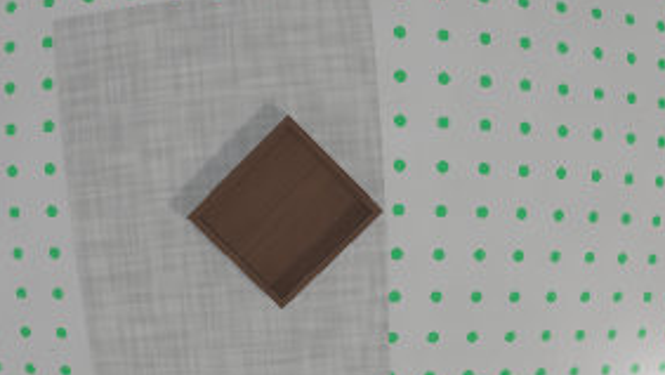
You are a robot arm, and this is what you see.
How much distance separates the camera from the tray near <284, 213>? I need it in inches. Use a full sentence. The camera depth at the tray near <284, 213> is 14.9 in.
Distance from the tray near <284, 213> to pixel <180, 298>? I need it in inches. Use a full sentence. The vector from pixel <180, 298> to the tray near <284, 213> has a length of 3.6 in.
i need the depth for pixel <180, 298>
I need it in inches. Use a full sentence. Measured from the camera, pixel <180, 298> is 15.0 in away.
